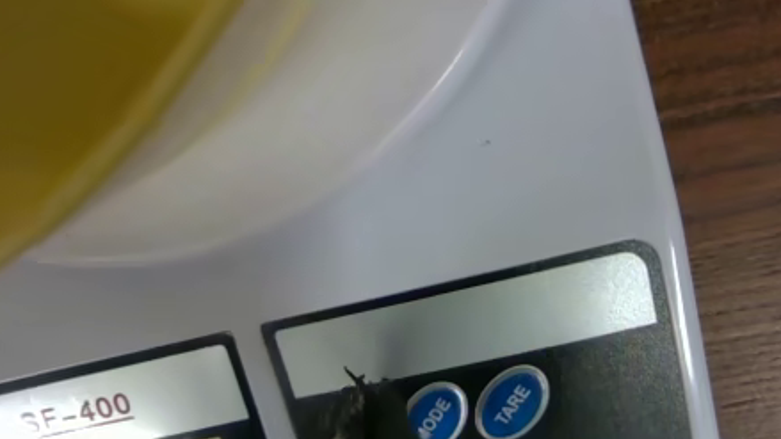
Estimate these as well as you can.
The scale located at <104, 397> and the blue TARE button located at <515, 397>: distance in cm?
7.6
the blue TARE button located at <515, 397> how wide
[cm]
1.6
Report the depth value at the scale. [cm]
10.7
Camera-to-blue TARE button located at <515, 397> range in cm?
10.2
